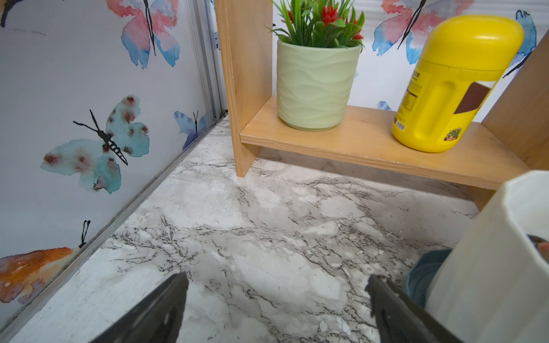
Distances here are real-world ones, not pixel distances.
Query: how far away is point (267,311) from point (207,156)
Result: Looks like 0.250m.
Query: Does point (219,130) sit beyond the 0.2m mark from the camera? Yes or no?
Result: Yes.
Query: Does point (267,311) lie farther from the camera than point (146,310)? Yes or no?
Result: Yes.
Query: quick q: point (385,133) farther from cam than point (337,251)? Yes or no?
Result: Yes.
